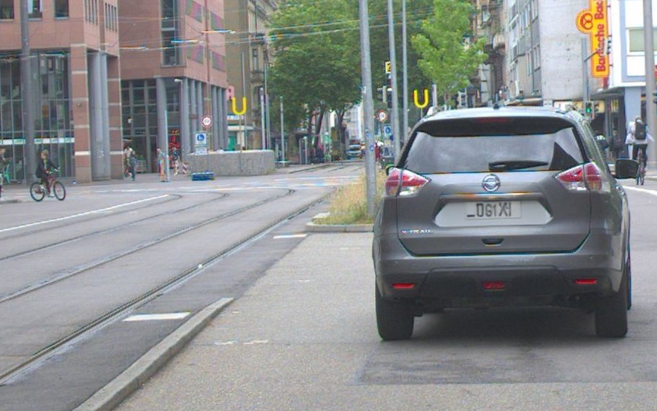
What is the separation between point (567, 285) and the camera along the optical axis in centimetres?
1729

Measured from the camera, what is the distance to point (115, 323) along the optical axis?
68.4ft

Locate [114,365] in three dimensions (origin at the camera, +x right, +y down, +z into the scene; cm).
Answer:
(-139, 104, 1671)

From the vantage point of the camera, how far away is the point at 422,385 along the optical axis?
1565cm

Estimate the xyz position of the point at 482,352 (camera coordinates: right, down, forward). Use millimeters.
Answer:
(1072, 1013, 17738)

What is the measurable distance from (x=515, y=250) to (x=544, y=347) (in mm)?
916

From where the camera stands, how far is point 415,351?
58.7 ft

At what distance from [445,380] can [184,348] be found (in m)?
2.38

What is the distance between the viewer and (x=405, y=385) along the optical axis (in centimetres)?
1567

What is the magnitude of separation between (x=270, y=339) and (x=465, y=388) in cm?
396

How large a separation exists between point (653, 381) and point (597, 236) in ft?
6.03

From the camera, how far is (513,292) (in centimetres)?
1729

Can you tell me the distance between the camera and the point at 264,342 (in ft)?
62.0

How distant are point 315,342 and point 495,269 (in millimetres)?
2034

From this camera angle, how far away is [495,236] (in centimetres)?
1728

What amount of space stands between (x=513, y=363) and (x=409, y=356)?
3.20ft

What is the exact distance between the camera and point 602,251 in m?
17.3

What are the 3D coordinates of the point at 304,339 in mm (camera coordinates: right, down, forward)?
(-175, 984, 19003)
